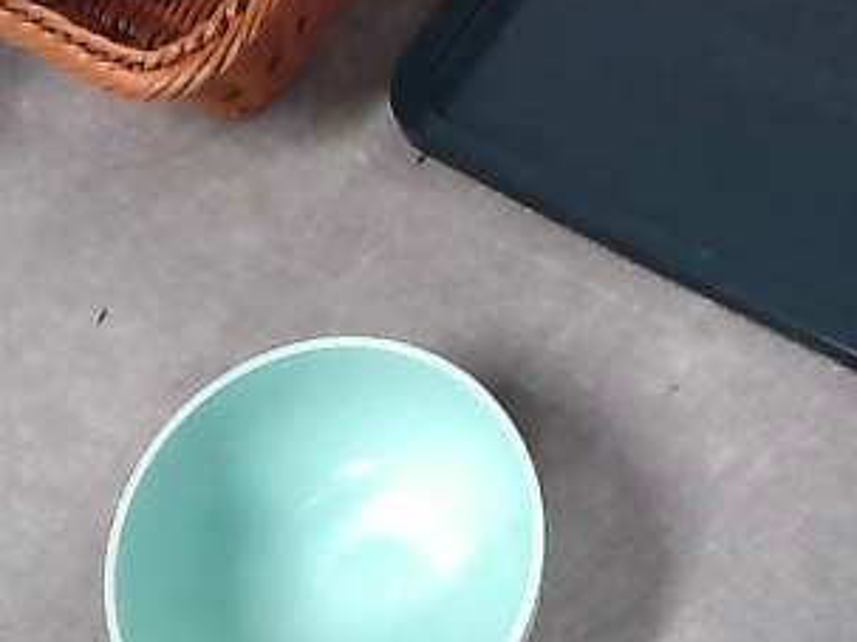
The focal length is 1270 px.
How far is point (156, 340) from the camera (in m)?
0.434
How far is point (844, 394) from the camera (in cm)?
34.9
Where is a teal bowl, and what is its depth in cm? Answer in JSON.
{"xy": [323, 552], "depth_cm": 37.8}
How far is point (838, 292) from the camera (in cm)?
35.6
